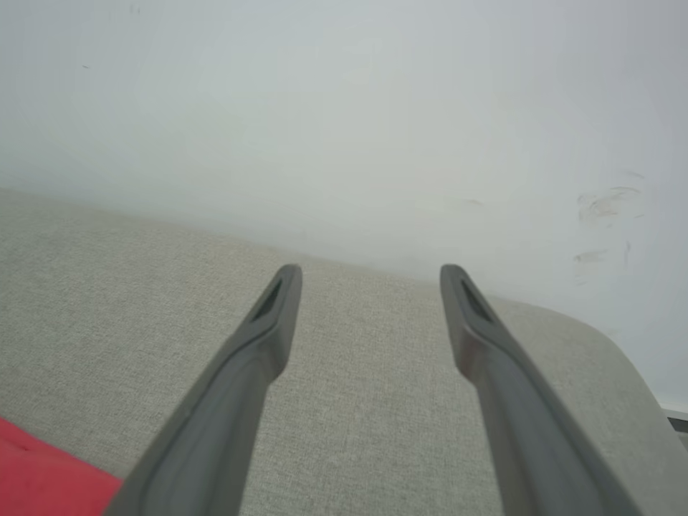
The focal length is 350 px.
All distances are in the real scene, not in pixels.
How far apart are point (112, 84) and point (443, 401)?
26.17 inches

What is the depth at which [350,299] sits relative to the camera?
0.403m

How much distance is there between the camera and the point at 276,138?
0.563m

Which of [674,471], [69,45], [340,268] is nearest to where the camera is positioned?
[674,471]

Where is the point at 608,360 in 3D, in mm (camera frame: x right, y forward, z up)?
(314, 395, -123)

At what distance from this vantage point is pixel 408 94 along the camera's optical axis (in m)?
0.491

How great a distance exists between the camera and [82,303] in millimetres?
339

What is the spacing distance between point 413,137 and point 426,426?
0.397 metres

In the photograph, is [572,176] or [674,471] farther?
[572,176]

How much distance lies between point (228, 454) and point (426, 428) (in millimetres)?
252

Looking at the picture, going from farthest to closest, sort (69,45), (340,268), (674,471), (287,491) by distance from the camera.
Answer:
1. (69,45)
2. (340,268)
3. (674,471)
4. (287,491)

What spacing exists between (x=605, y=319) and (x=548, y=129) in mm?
373

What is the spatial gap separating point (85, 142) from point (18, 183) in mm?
214

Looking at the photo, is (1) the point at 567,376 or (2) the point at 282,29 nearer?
(1) the point at 567,376

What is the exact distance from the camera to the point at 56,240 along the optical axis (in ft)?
1.396

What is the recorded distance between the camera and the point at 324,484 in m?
0.233

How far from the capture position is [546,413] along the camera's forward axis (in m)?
0.062

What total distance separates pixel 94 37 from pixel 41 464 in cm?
59.8

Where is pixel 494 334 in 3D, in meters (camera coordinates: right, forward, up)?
(0.035, 0.079, -0.017)

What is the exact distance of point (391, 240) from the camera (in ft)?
2.012

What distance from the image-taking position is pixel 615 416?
315 mm

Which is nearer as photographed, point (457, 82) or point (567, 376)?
point (567, 376)

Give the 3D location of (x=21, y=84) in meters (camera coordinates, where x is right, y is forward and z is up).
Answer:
(-0.548, 0.604, 0.295)
